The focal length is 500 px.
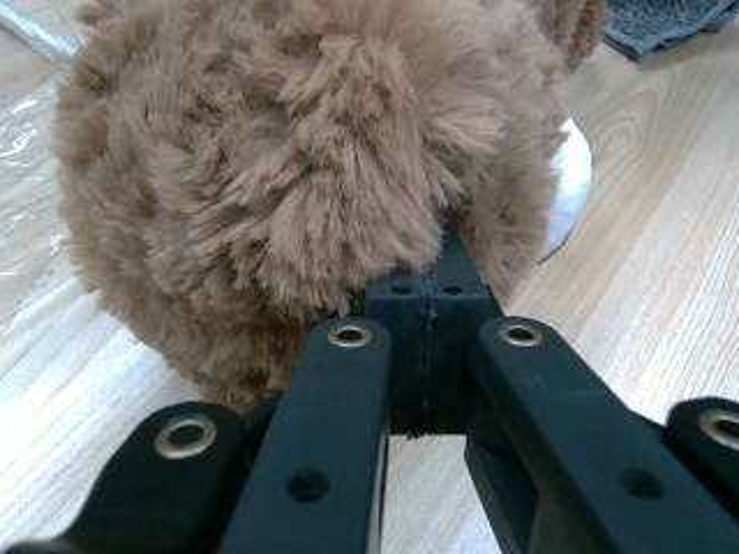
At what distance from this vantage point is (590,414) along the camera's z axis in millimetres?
60

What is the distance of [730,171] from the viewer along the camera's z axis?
263 millimetres

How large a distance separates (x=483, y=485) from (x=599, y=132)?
24.4 centimetres

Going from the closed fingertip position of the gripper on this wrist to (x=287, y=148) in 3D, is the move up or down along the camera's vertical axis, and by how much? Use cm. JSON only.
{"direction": "up", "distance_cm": 1.9}

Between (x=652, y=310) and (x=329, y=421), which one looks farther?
(x=652, y=310)

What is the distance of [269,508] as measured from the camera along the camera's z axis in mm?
49

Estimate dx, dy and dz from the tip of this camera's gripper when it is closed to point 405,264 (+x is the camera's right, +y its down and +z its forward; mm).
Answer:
(1, 2, -10)

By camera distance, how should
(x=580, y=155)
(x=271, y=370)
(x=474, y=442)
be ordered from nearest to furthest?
(x=474, y=442), (x=271, y=370), (x=580, y=155)

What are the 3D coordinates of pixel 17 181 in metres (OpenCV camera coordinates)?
(-0.147, -0.040, 0.208)

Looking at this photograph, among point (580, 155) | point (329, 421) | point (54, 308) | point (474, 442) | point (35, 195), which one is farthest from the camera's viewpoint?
point (580, 155)

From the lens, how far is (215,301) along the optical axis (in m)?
0.10

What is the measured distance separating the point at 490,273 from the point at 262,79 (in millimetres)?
75

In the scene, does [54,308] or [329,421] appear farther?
[54,308]

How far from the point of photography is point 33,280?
0.18m

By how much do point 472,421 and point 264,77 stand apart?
71 mm

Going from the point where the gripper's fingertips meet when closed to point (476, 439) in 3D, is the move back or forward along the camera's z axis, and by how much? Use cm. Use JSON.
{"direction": "back", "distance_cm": 2.2}

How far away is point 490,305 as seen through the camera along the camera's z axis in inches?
3.50

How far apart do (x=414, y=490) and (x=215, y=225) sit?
10.7 cm

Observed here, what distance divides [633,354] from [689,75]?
22.5 cm

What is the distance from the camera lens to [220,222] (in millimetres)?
94

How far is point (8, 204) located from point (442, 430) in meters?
0.20

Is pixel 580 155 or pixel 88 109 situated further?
pixel 580 155

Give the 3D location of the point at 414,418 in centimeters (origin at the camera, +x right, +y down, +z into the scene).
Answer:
(0.8, 2.6, 9.1)

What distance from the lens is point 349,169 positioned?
9.2cm

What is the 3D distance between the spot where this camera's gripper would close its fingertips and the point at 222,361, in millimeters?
45

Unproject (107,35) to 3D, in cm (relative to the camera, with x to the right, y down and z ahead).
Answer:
(-5.2, -4.8, 10.0)

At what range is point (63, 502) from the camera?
144mm
